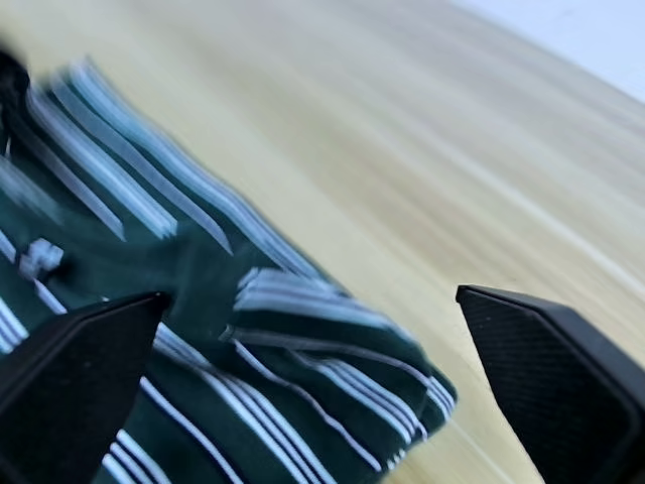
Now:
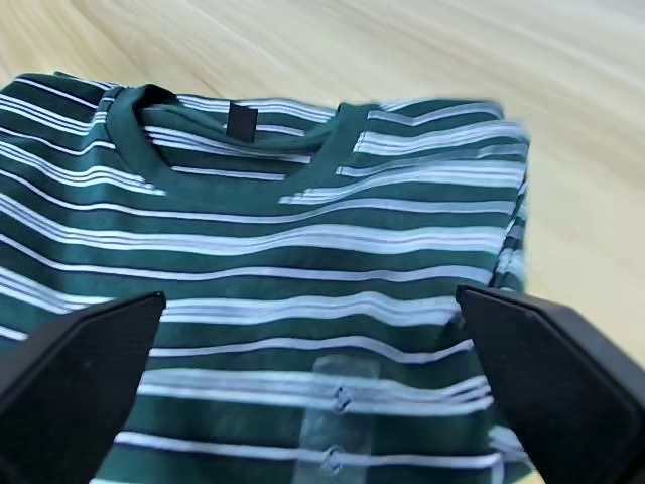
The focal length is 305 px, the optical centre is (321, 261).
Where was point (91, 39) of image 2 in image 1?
out of view
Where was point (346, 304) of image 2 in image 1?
hidden
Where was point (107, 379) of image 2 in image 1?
on the gripper
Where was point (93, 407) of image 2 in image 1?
on the gripper
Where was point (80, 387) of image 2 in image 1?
on the gripper
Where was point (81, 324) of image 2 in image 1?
on the gripper
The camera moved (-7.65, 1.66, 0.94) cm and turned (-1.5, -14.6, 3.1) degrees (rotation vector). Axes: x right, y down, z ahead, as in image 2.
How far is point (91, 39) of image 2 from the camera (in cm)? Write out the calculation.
In image 1: out of view, so can't triangulate
Estimated depth ≈ 25.5 cm
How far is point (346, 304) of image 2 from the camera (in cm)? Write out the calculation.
In image 1: hidden, so can't triangulate
Estimated depth ≈ 12.3 cm
